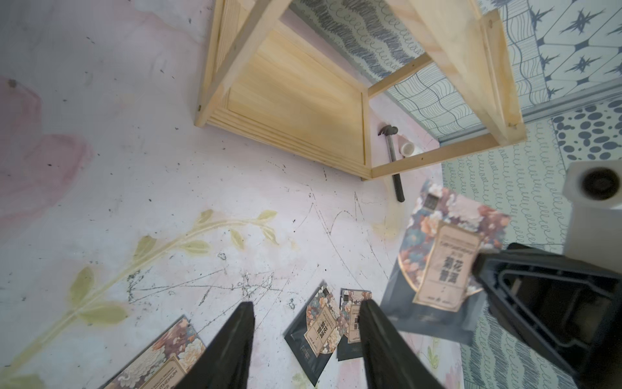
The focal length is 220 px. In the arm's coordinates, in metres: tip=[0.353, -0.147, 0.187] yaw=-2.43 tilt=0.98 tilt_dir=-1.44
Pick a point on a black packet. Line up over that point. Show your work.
Black packet: at (312, 363)
Spot straight below the gripper: (201, 284)
Gap right in the picture ≈ 0.149 m
Gap up in the picture ≈ -0.100 m
Picture right, in the arm's axes = (cos(yaw), sin(yaw)) = (cos(-2.43), sin(-2.43)) = (-0.757, -0.653)
Picture up, in the arm's axes = (-sin(yaw), cos(yaw)) = (0.653, -0.757)
Move = gap right × picture right + gap up × picture up = 0.149 × (-0.757, -0.653) + (-0.100) × (0.653, -0.757) = (-0.178, -0.022) m
New position = tip + move = (0.353, -0.147) + (-0.178, -0.022) = (0.175, -0.169) m
Length of the move = √((-0.178)² + (-0.022)²) = 0.179 m
Lined up to begin with (within 0.02 m)? 0.179 ≥ 0.02, so no
